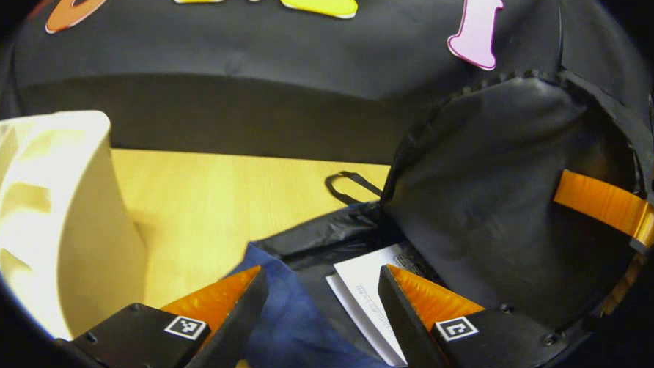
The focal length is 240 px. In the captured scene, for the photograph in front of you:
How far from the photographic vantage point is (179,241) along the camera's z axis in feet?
0.839

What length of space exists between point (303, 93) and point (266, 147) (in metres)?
0.148

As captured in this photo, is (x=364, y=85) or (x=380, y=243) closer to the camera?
(x=380, y=243)

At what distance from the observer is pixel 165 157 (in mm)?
375

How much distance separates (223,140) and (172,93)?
0.493ft

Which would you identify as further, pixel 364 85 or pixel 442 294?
pixel 364 85

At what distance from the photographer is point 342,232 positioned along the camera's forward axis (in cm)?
27.4

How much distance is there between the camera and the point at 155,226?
25.6cm

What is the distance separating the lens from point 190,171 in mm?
372

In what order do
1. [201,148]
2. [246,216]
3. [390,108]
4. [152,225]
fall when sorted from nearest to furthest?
[152,225] < [246,216] < [201,148] < [390,108]

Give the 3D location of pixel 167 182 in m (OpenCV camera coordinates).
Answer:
(-0.273, -0.001, 0.330)

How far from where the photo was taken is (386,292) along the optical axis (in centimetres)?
12.5

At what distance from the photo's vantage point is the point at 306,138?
18.65 inches

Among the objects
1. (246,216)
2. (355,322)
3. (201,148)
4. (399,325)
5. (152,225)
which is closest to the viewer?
(399,325)

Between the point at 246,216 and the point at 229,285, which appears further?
the point at 246,216

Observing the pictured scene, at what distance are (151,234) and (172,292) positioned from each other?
0.103m

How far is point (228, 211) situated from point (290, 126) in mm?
224

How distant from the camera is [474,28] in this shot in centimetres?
33.8

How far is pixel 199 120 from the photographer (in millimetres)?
375

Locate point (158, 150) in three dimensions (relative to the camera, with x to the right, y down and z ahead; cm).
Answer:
(-34.6, -7.3, 38.2)

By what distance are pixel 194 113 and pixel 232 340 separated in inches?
16.56

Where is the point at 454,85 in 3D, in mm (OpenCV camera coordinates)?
(307, -267, 453)

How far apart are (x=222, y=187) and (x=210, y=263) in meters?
0.168
